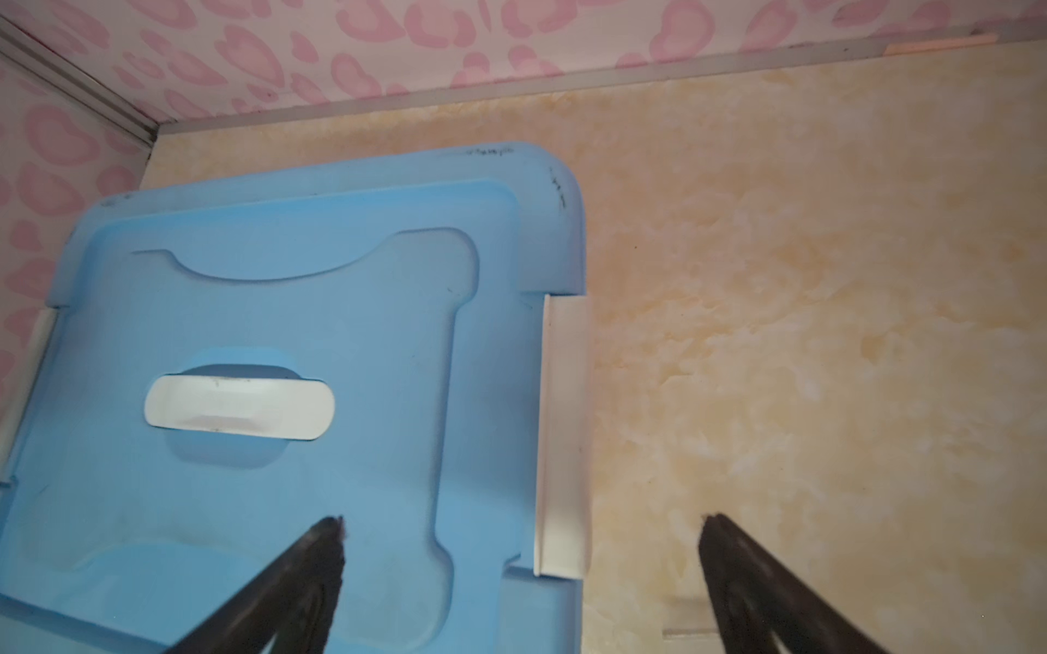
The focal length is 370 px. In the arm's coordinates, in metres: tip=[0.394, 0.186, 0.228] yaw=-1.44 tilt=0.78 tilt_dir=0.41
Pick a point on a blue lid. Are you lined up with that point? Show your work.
Blue lid: at (368, 276)
Spot straight below the gripper: (541, 513)
Error right in the picture ≈ -0.083 m
Error up in the picture ≈ 0.094 m
Picture right, in the arm's axes = (cos(yaw), sin(yaw)) = (cos(-1.44), sin(-1.44)) = (0.130, -0.991)
Picture up, in the arm's axes = (-sin(yaw), cos(yaw)) = (0.991, 0.130)
Move = error right × picture right + error up × picture up = -0.083 × (0.130, -0.991) + 0.094 × (0.991, 0.130) = (0.082, 0.094) m
Target = tip + move = (0.394, 0.186) + (0.082, 0.094) = (0.476, 0.280) m
Distance to move = √(0.082² + 0.094²) = 0.125 m
Lined up (within 0.02 m)? 0.125 ≥ 0.02, so no
